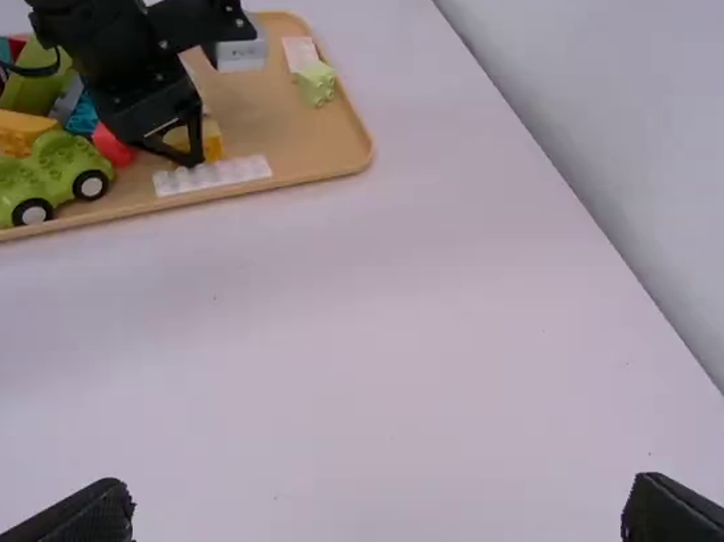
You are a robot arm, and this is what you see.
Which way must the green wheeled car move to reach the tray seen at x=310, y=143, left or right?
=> right
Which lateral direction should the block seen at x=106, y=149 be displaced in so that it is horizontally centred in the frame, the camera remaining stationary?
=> right
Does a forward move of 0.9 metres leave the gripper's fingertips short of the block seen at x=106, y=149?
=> Nope.
